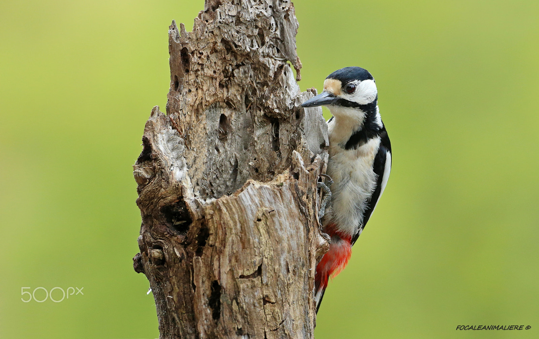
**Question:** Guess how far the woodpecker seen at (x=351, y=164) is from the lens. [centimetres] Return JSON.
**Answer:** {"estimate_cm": 49.0}

